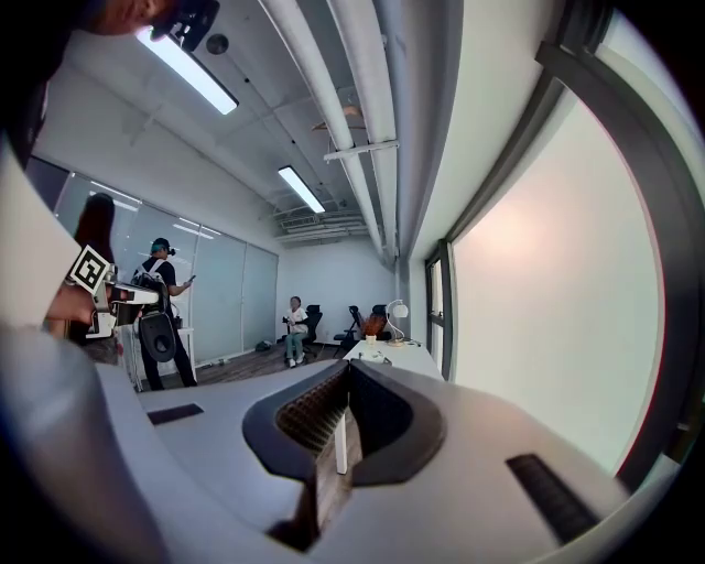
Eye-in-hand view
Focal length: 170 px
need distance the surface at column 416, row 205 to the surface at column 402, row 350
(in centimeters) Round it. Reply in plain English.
Approximately 128 cm.
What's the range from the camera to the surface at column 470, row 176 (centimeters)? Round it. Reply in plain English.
I'd estimate 70 cm.
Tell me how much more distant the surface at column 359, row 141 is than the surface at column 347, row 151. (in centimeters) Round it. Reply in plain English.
Roughly 106 cm farther from the camera.
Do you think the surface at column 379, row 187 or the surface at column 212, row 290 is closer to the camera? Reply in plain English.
The surface at column 379, row 187 is closer to the camera.
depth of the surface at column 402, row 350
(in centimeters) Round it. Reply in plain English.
It's about 123 cm away.
